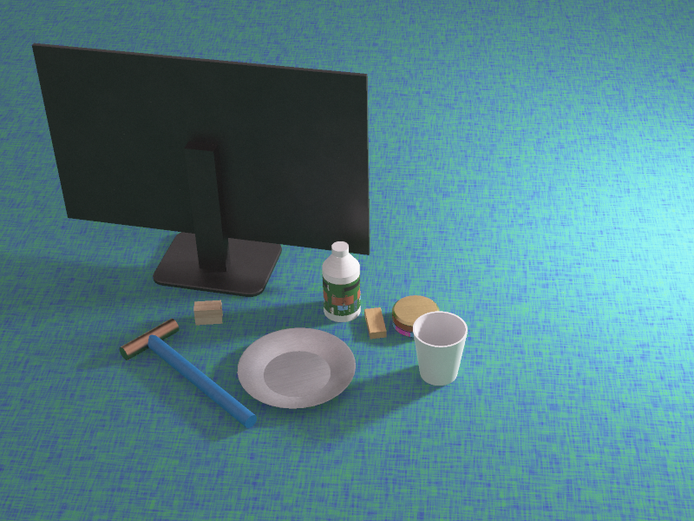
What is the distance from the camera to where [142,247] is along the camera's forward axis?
229.8 centimetres

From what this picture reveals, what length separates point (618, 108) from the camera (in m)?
2.68

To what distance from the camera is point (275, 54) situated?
2.94 m

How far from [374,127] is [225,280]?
637 millimetres

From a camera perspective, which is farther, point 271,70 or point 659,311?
point 659,311

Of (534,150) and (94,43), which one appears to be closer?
(534,150)

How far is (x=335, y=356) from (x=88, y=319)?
0.47 metres

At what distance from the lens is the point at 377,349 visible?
2.04 metres

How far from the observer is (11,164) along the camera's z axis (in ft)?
8.38

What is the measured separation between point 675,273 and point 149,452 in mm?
1035

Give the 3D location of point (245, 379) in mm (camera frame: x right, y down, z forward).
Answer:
(-171, 202, 1965)

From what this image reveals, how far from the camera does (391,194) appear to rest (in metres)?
2.43

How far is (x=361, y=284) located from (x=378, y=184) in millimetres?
339

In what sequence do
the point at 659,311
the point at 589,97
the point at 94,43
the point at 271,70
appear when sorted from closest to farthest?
1. the point at 271,70
2. the point at 659,311
3. the point at 589,97
4. the point at 94,43

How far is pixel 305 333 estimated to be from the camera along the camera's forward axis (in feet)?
6.75

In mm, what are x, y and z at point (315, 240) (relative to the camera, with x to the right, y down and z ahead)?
(-59, -38, 2151)

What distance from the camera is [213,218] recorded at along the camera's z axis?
214.1 cm

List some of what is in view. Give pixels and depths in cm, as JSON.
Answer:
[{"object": "block", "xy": [208, 313], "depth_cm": 209.1}, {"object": "bottle", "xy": [341, 284], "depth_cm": 205.1}]
